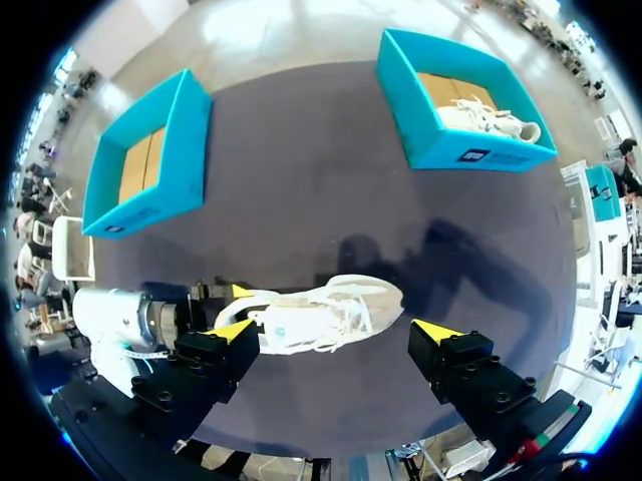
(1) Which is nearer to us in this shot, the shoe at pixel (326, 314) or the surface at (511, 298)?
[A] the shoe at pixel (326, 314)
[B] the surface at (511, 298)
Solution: A
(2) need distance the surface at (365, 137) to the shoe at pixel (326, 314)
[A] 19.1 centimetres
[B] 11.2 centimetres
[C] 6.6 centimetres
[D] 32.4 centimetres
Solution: D
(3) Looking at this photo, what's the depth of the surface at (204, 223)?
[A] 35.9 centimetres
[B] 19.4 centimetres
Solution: A
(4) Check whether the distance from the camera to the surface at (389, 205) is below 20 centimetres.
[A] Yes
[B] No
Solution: B
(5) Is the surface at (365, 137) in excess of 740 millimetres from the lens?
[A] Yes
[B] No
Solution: B
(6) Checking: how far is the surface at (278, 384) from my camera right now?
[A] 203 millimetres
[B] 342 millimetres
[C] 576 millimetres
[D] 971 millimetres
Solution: B
